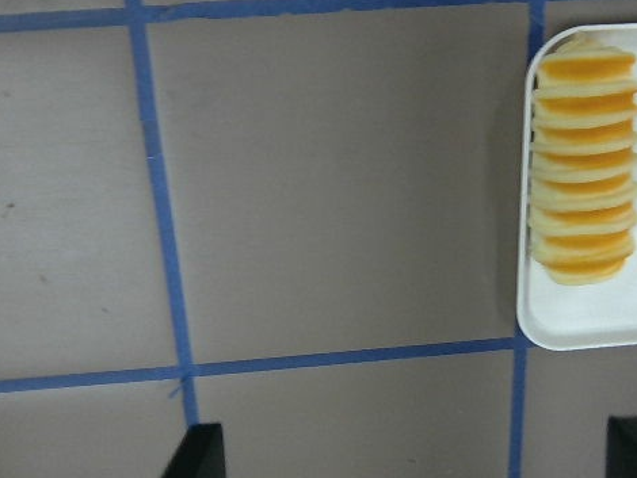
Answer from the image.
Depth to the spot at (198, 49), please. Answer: about 375 mm
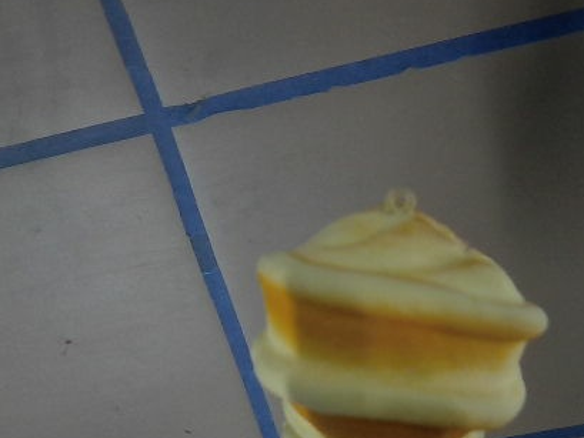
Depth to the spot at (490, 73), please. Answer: about 304 mm
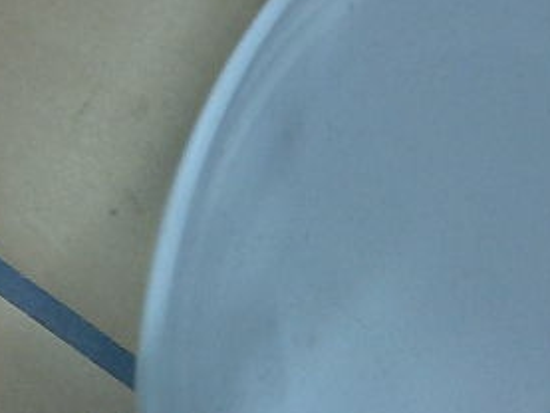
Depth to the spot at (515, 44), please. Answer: about 211 mm
